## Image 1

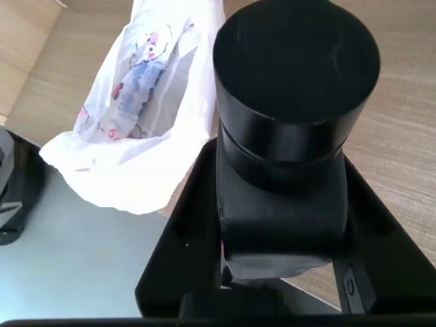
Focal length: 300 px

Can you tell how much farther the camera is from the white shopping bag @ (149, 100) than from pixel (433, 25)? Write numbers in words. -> Two hundred thirteen millimetres
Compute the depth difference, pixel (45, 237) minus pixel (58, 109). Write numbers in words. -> Nine hundred twenty-nine millimetres
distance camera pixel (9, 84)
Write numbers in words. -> Seven hundred twenty-seven millimetres
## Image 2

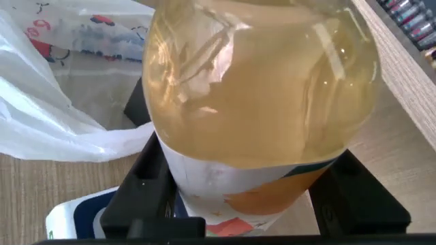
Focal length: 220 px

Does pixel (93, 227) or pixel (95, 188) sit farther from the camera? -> Pixel (95, 188)
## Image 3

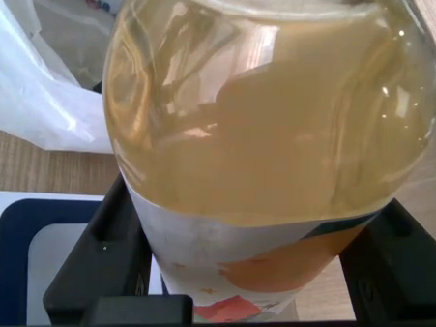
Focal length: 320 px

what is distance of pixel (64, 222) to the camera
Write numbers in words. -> One hundred eighty-nine millimetres
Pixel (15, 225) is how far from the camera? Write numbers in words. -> One hundred sixty-seven millimetres
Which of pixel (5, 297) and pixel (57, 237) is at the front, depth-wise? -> Pixel (5, 297)
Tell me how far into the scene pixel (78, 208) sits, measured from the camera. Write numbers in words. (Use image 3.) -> One hundred ninety-six millimetres
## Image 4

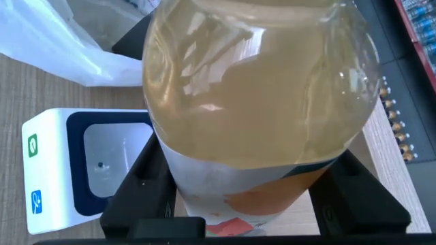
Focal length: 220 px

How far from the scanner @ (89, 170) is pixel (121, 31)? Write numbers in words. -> Two hundred seven millimetres
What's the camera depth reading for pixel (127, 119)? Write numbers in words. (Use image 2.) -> Three hundred eleven millimetres
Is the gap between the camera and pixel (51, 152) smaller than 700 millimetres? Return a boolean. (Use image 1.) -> True
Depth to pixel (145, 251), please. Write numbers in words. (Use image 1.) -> One thousand two hundred four millimetres
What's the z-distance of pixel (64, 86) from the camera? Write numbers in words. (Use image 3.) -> One hundred seventy-four millimetres
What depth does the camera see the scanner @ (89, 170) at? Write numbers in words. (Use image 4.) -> Two hundred twenty-one millimetres
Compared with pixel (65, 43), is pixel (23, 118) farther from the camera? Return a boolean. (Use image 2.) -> False
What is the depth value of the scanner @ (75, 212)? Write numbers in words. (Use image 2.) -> One hundred seventy millimetres
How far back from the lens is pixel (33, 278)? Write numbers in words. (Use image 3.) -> One hundred sixty-eight millimetres
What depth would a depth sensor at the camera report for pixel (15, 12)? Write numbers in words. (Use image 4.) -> One hundred eighty millimetres
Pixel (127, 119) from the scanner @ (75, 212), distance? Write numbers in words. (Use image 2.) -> One hundred fifty-nine millimetres
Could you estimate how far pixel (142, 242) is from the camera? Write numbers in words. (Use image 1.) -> One thousand two hundred twenty millimetres
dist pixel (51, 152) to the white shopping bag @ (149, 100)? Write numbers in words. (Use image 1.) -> One hundred seventy-seven millimetres
